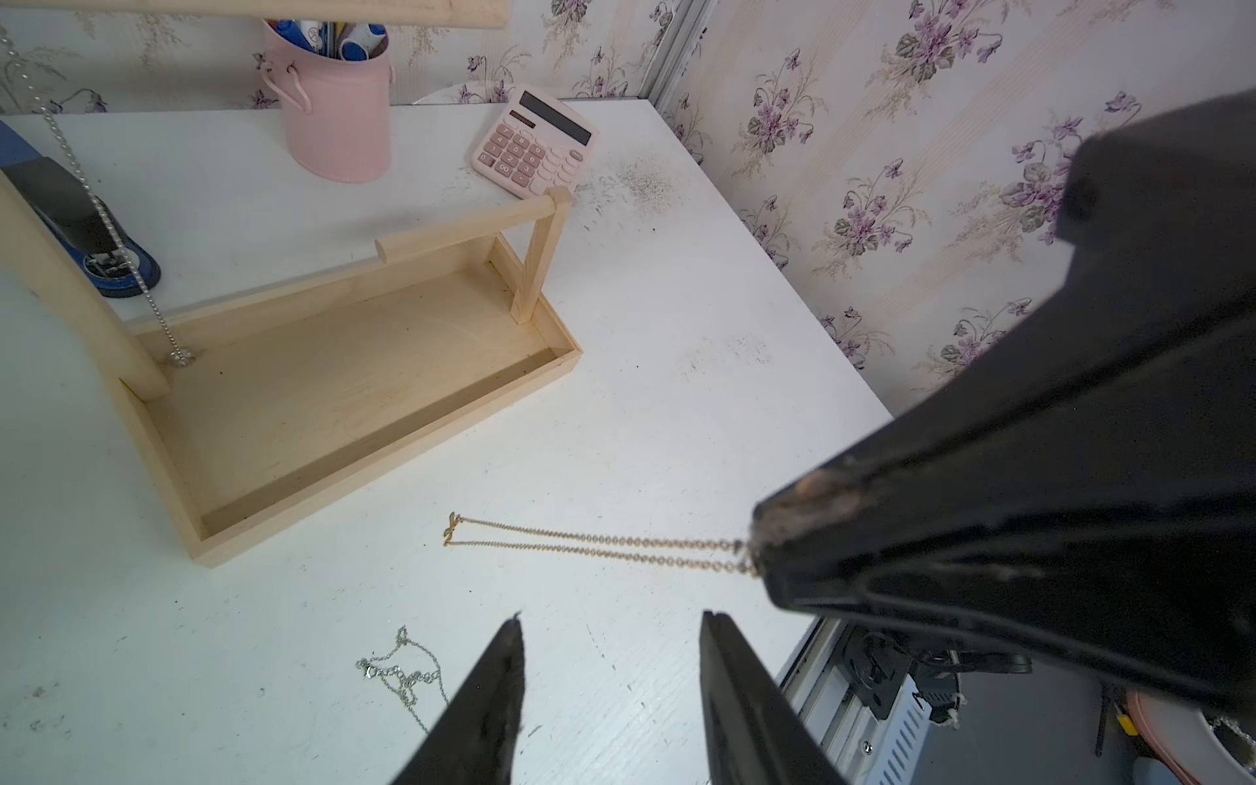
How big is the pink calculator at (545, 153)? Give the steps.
Physical span: about 12.0 cm
Edge pixels: (496, 122), (582, 176)
Span in the image = sqrt((582 - 496)^2 + (176 - 122)^2) = 102 px
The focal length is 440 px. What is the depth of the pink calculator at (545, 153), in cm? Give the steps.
Depth = focal length * physical span / span in the image = 440 * 12.0 / 102 = 51.8 cm
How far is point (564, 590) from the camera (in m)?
0.359
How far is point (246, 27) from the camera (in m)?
0.405
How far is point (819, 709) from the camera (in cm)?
40.7
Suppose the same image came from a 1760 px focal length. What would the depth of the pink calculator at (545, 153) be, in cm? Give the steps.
Depth = focal length * physical span / span in the image = 1760 * 12.0 / 102 = 207.1 cm
